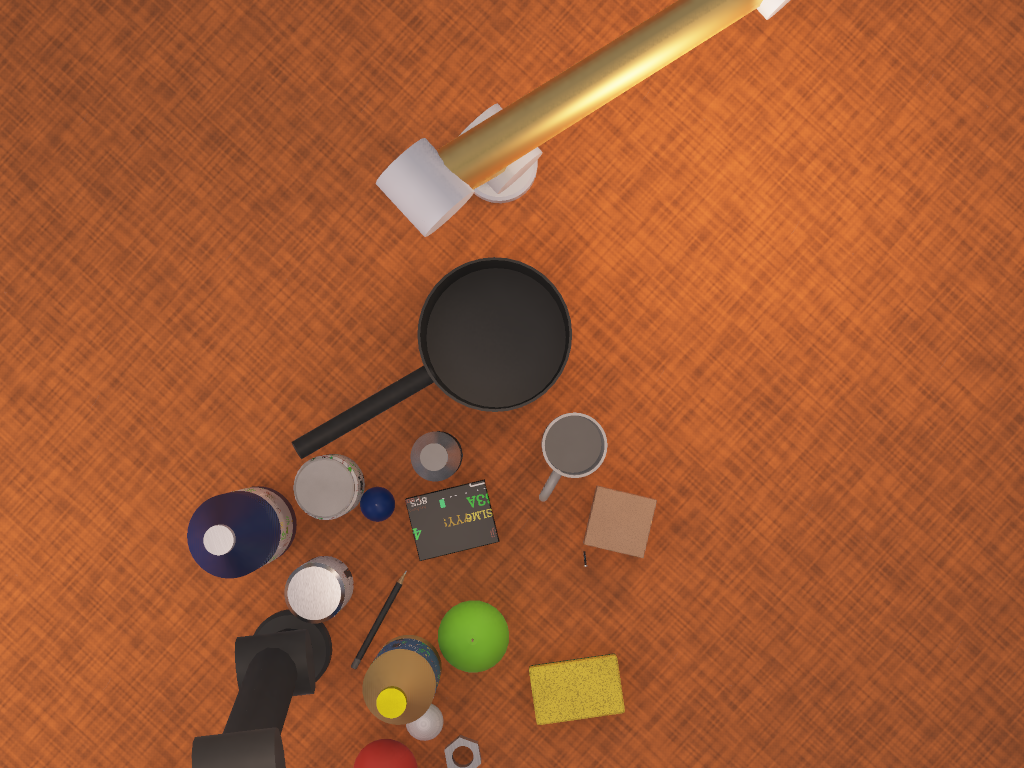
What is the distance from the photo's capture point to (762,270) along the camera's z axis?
7.996 ft

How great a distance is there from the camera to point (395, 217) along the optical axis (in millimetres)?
2442

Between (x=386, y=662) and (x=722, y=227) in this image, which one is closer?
(x=386, y=662)

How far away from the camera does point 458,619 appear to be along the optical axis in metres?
2.368

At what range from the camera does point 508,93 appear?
2443 millimetres

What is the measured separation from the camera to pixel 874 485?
2432 millimetres

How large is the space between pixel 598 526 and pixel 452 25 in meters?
0.596

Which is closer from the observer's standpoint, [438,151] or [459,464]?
[438,151]

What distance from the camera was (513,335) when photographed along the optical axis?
2.434 m

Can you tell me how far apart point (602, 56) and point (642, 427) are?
0.478 m

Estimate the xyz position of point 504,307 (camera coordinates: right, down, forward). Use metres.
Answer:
(-0.009, -0.087, 2.435)

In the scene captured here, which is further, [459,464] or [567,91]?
[459,464]

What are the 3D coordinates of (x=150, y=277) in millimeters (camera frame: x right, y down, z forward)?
(-414, -122, 2443)

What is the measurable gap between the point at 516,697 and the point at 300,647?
0.308 meters

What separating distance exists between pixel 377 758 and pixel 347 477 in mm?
320

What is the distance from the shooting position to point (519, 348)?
2.434m

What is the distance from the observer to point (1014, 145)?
243.7cm
